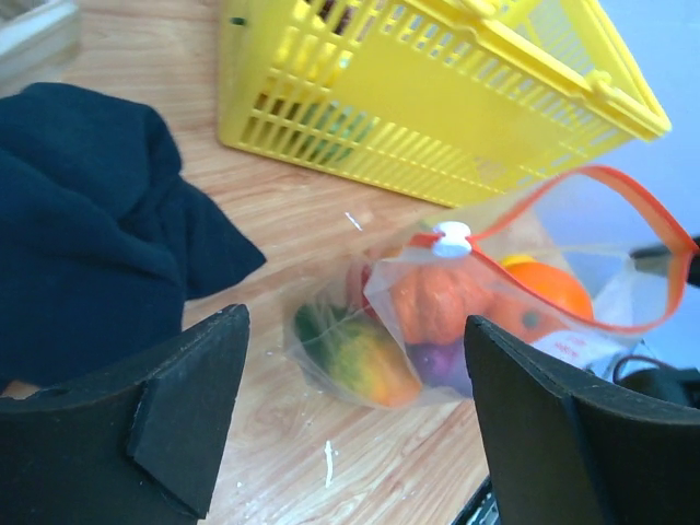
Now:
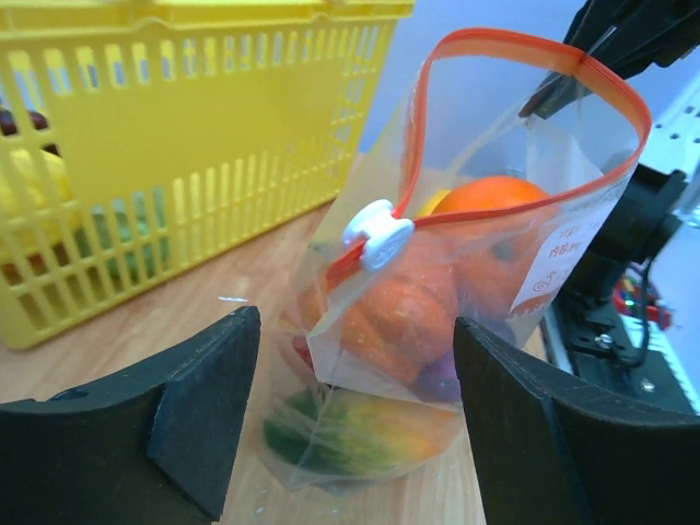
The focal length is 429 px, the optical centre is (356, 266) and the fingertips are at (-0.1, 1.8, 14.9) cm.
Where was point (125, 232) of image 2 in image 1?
[334, 127]
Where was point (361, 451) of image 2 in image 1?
[345, 364]
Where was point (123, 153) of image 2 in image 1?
[379, 85]
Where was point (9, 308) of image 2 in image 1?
[240, 118]
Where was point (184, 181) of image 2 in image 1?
[395, 127]
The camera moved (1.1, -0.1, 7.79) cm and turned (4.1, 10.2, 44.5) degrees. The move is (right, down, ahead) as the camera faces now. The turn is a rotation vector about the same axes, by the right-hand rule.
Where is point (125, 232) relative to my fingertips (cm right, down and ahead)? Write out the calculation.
In image 1: (334, 127)
Lens distortion: small
Corrected for the turn = (334, 127) rotated by (-4.1, -10.2, -44.5) degrees = (181, 237)
Parallax in x = 181 - 125 = 56 px
Pixels from centre = 181 - 356 = -175 px
Depth = (focal length * move right - pixels from centre * move ahead) / parallax = (429 * 1.1 - (-175) * 7.79) / 56 = (471.9 - (-1363.25)) / 56 = 1835.15 / 56 = 32.8 cm
Right of the camera: about -18.0 cm
Down from the camera: about -2.6 cm
Offset = (right, down, depth) - fingertips = (-18.0, -2.6, 32.8) - (-0.1, 1.8, 14.9) = (-17.9, -4.4, 17.9) cm
Between the fingers? no
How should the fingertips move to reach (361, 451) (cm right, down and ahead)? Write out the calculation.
In image 1: (345, 364)
Lens distortion: small
Corrected for the turn = (345, 364) rotated by (-4.1, -10.2, -44.5) degrees = (360, 402)
Parallax in y = 402 - 451 = -49 px
Pixels from centre = 402 - 266 = 136 px
Depth = (focal length * move down - pixels from centre * move ahead) / parallax = (429 * (-0.1) - 136 * 7.79) / (-49) = (-42.9 - 1059.44) / (-49) = -1102.34 / (-49) = 22.5 cm
Right of the camera = (x - centre x) * depth / focal length = (361 - 356) * 22.5 / 429 = 0.3 cm
Down from the camera = (y - centre y) * depth / focal length = (451 - 266) * 22.5 / 429 = 9.7 cm
Offset = (right, down, depth) - fingertips = (0.3, 9.7, 22.5) - (-0.1, 1.8, 14.9) = (0.4, 7.9, 7.6) cm
Between the fingers? no
